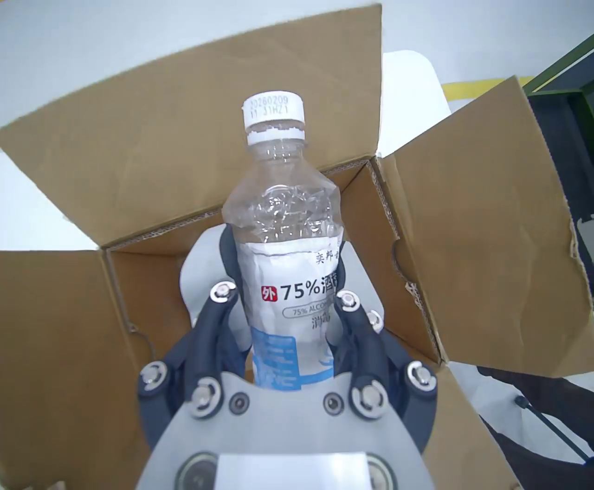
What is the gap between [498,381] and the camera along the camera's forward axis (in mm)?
1006

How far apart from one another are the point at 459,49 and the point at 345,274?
1.63 metres

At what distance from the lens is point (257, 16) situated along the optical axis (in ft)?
3.19

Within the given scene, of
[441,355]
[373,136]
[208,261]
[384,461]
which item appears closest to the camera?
[384,461]

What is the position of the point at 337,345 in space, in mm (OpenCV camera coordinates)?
(21, 44, 97)

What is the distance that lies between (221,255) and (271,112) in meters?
0.07

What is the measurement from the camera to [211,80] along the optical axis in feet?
0.48

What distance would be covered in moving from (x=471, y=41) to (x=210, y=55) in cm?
167.0

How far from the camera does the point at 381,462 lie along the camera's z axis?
4.6 centimetres

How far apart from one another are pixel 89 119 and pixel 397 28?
57.74 inches

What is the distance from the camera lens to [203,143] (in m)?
0.17

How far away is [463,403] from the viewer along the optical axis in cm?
19.0

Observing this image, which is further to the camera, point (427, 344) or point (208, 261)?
point (427, 344)

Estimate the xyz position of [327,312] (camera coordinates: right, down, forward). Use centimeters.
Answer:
(2.0, 3.4, 11.5)

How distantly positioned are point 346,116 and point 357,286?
15.0cm

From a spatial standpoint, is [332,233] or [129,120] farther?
[129,120]

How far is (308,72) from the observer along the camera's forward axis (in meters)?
0.15

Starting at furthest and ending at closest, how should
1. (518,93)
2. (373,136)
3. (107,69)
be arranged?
(107,69) → (373,136) → (518,93)

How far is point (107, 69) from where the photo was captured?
0.93m

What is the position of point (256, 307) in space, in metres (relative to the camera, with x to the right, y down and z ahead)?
(-0.017, 0.031, 0.113)

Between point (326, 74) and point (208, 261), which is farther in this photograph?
point (326, 74)

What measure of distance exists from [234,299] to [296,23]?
17.3cm

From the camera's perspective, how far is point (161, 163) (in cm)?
17.6
